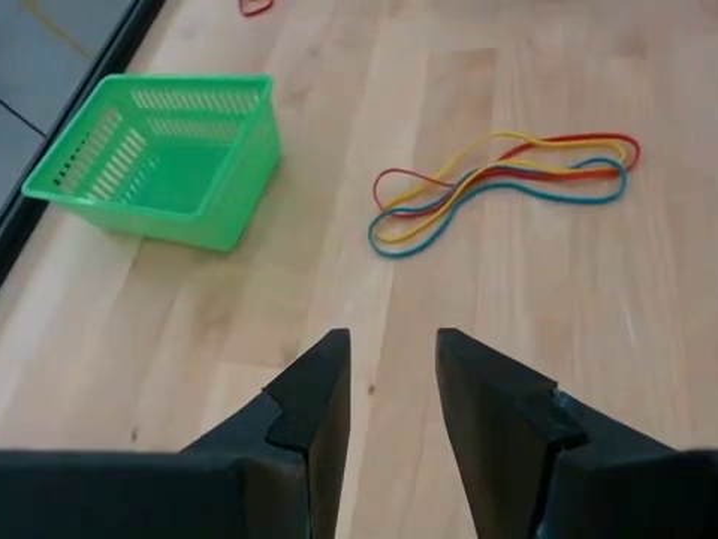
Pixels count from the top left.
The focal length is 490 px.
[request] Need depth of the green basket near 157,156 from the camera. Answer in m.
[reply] about 0.384 m
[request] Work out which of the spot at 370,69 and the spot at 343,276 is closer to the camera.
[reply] the spot at 343,276
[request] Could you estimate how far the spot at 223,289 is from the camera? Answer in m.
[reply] about 0.304 m
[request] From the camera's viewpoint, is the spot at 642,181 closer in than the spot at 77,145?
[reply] yes
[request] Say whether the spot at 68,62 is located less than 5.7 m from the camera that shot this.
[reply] yes
